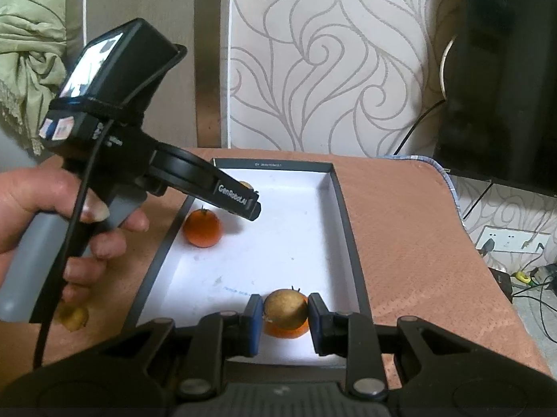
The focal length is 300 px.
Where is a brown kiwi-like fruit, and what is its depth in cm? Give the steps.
Location: (286, 306)
Opposite edges: (284, 331), (287, 288)
Size in the image = √((287 - 284)² + (331 - 288)²) = 43 px
Physical size ≈ 2.1 cm
Depth = focal length · physical size / size in the image = 300 · 2.1 / 43 = 14.7 cm
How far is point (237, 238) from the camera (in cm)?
32.4
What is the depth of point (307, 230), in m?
0.343
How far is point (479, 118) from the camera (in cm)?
48.7
